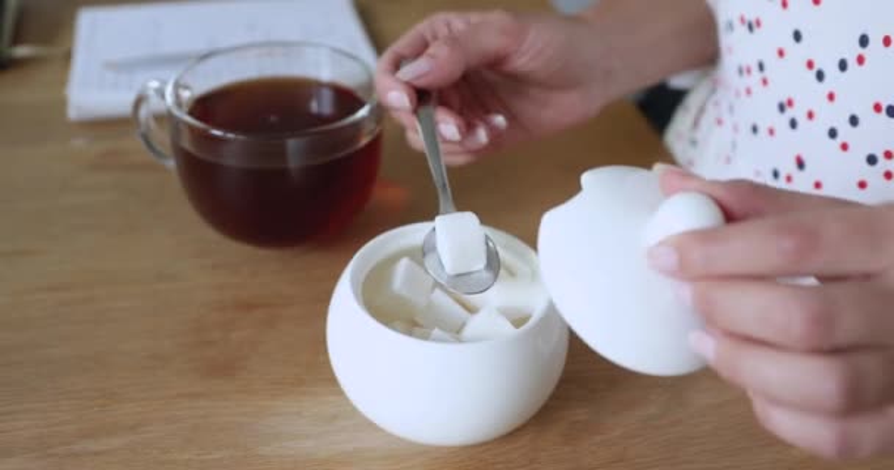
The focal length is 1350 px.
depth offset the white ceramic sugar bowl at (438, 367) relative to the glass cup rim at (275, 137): -9.4 centimeters.
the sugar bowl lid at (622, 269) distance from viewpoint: 48.9 centimeters.
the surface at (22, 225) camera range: 69.5 centimeters.
